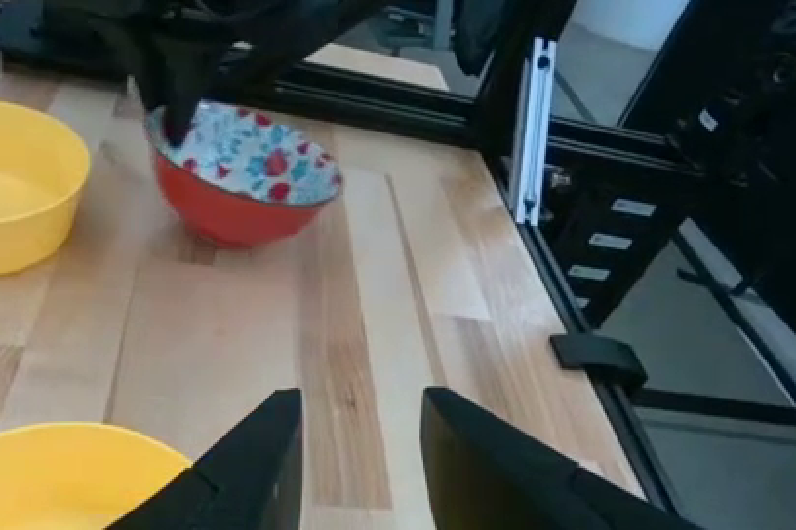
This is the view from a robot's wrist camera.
- tool tip to the yellow mini bowl at <39, 486> (m): 0.171
